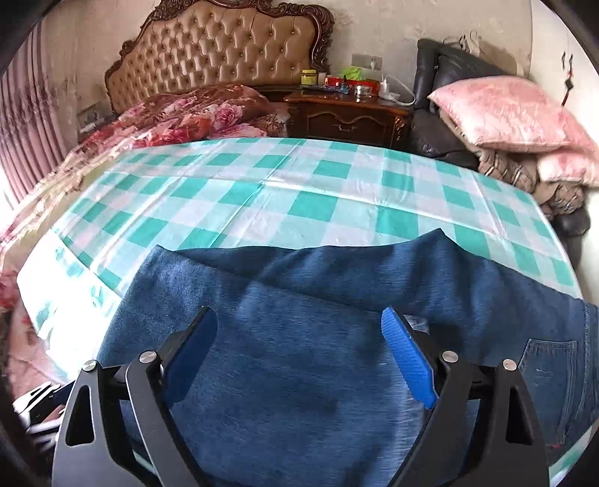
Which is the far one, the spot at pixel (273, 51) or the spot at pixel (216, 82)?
Comparing the spot at pixel (216, 82) and the spot at pixel (273, 51), the more distant object is the spot at pixel (216, 82).
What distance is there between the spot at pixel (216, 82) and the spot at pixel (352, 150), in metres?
Measured point to point, the spot at pixel (216, 82) and the spot at pixel (352, 150) are 1.329 m apart.
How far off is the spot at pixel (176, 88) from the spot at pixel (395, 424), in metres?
The Euclidean distance from the spot at pixel (395, 424) to the spot at pixel (176, 88) measures 1.959 m.
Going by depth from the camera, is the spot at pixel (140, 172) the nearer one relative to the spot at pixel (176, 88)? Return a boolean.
true
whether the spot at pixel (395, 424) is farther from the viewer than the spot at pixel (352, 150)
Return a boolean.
false
